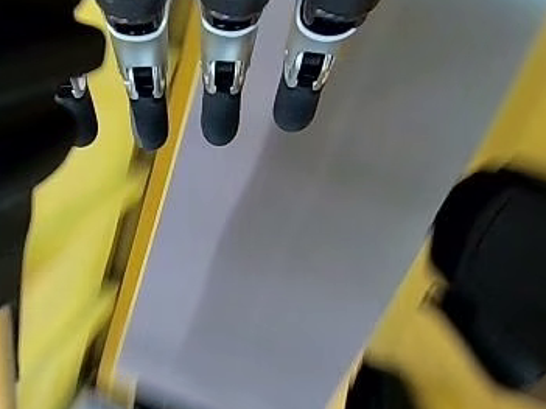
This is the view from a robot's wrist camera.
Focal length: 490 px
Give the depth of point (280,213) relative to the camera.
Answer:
Around 0.944 metres
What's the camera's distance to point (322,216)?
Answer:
Around 0.938 metres
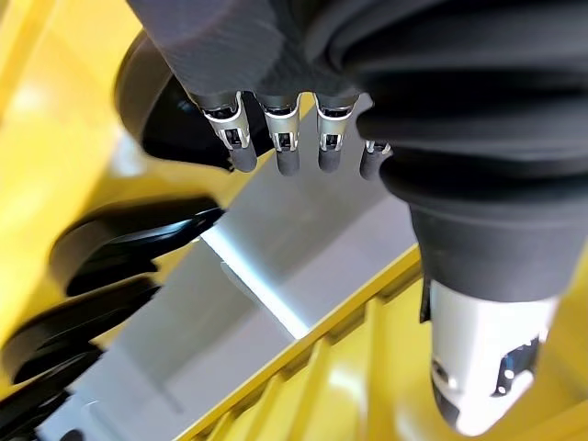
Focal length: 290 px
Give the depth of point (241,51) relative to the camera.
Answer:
Around 0.071 metres
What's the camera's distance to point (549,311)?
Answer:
Around 0.058 metres
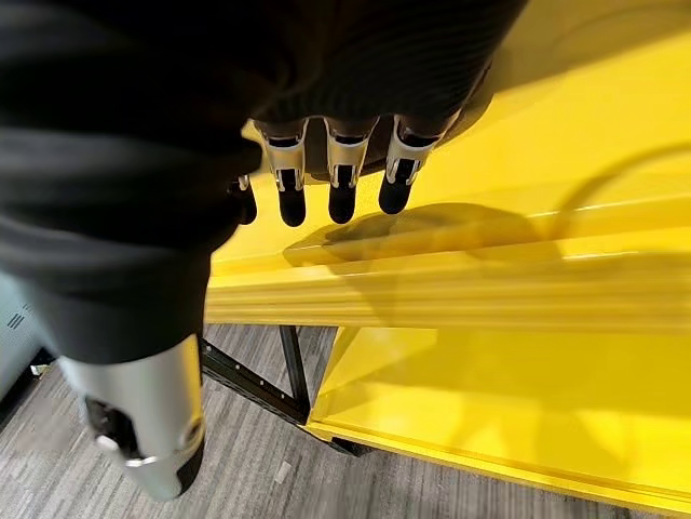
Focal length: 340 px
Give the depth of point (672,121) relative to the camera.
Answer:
Around 0.137 metres
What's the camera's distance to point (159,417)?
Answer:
Around 0.071 metres
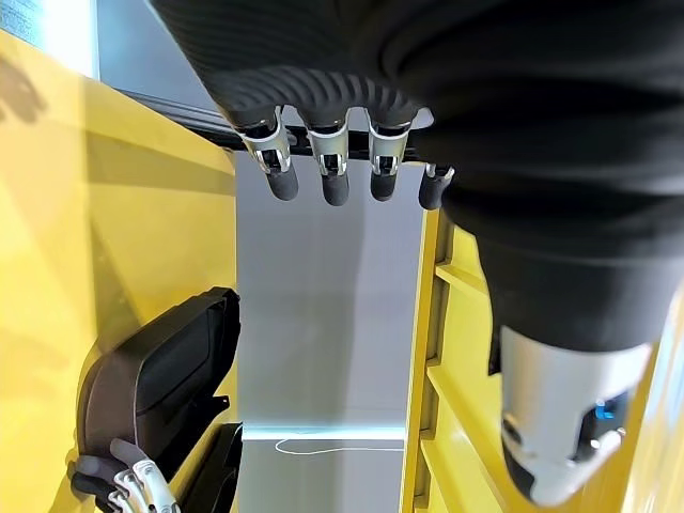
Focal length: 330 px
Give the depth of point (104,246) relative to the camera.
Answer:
Around 0.239 metres
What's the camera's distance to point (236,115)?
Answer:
Around 0.097 metres
